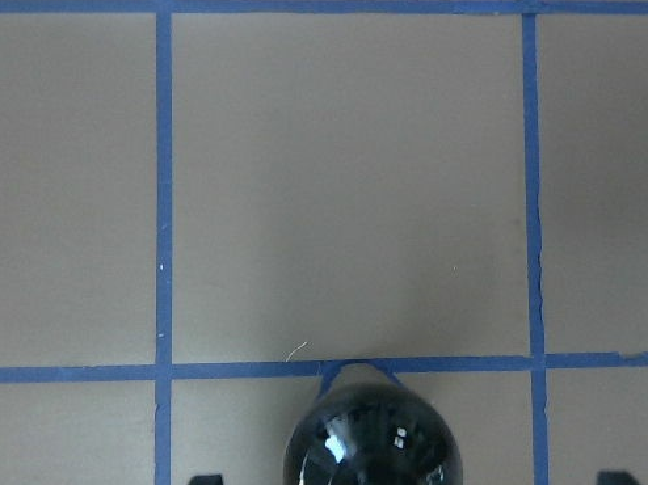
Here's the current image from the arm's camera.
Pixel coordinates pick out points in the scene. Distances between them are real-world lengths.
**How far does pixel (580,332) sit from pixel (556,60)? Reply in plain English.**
That's roughly 18.4 centimetres.

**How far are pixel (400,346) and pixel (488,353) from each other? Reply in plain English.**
Around 5.8 centimetres.

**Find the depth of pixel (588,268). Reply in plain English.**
That's 39.4 centimetres.

